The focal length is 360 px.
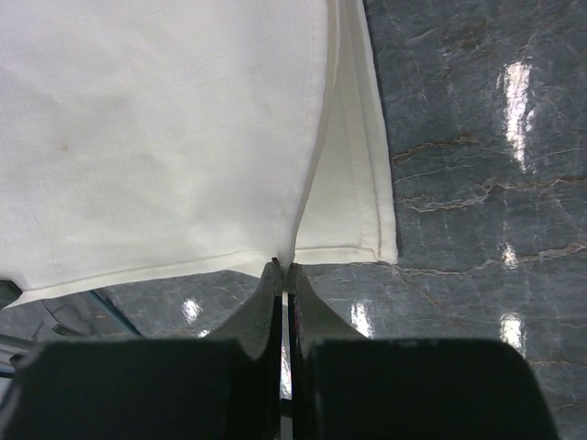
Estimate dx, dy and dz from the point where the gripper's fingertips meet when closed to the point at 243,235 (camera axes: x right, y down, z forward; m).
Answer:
(-0.029, -0.012, 0.081)

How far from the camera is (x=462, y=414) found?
0.098 feet

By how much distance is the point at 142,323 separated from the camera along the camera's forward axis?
345mm

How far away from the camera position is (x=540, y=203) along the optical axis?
16.4 cm

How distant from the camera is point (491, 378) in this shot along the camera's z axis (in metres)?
0.032

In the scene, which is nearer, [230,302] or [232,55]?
[232,55]

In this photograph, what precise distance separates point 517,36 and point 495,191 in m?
0.066

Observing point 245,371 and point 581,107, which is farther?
point 581,107

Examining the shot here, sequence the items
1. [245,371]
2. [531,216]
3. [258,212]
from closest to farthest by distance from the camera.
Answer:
1. [245,371]
2. [531,216]
3. [258,212]

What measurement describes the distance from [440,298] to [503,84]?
11.7cm

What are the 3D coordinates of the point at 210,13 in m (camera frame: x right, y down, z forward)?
(-0.039, -0.099, 0.170)

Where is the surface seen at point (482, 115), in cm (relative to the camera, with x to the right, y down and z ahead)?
(8.5, -4.7, 15.8)

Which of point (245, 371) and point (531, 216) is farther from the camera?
point (531, 216)

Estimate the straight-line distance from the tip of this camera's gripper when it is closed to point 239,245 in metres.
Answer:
0.094

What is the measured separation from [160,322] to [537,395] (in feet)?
1.120

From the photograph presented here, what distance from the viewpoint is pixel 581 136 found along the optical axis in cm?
14.7

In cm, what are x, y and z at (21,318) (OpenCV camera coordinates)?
(-34.7, 12.6, 45.6)

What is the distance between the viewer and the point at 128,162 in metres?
0.212

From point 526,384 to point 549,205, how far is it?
6.50 inches

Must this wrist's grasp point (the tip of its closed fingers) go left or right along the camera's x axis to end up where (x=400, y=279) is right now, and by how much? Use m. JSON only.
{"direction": "right", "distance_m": 0.066}

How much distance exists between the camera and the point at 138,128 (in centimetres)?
20.3

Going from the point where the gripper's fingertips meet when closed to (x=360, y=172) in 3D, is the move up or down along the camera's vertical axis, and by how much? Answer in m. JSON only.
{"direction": "up", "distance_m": 0.044}

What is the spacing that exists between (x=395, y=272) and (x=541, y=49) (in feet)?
0.416

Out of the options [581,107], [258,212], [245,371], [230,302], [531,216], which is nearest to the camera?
[245,371]

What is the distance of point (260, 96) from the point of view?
0.184 meters

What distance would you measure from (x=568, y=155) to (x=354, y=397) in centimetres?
17.1

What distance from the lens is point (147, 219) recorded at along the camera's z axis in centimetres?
22.6
